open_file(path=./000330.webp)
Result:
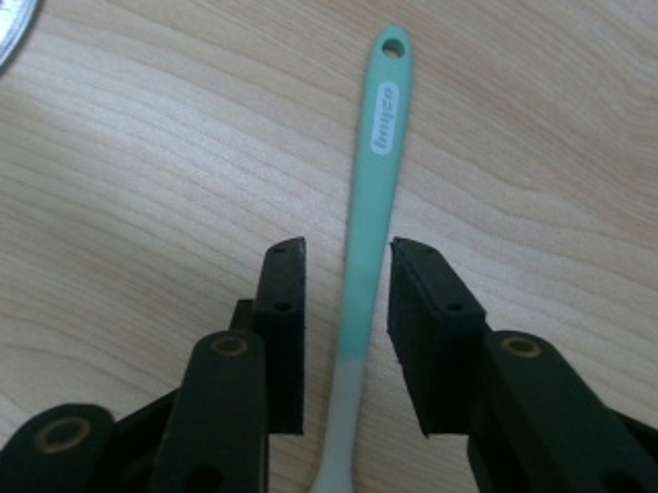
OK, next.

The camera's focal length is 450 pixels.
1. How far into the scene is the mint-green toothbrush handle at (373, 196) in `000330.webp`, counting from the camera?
14.4 cm.
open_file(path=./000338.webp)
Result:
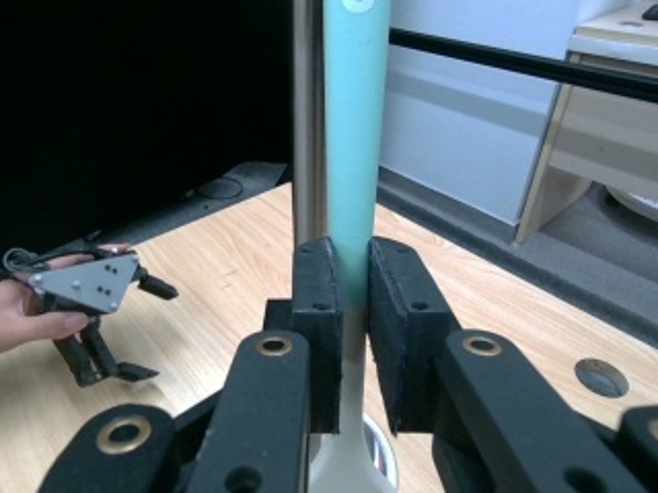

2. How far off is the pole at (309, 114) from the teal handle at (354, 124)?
11.9 cm.
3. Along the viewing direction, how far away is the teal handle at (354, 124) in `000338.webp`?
8.5 cm.
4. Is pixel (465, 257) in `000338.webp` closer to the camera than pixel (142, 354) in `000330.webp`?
No.
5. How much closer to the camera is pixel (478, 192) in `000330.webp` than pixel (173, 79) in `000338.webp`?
132.9 cm.
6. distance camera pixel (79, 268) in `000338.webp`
35.4 cm.
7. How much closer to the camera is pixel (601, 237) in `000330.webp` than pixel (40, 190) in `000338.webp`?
118.4 cm.
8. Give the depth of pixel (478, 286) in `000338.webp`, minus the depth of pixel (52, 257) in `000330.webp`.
45.0 cm.
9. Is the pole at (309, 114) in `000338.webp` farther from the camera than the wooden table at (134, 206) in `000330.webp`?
Yes.
